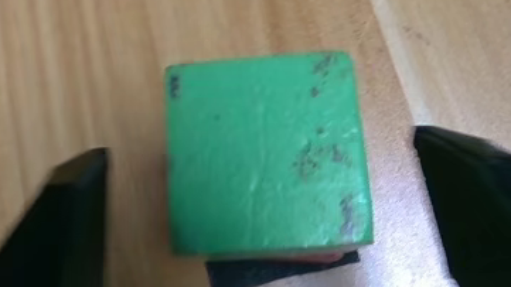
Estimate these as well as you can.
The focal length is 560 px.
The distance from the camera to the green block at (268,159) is 4.5 inches.
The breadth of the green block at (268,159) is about 1.6 inches.
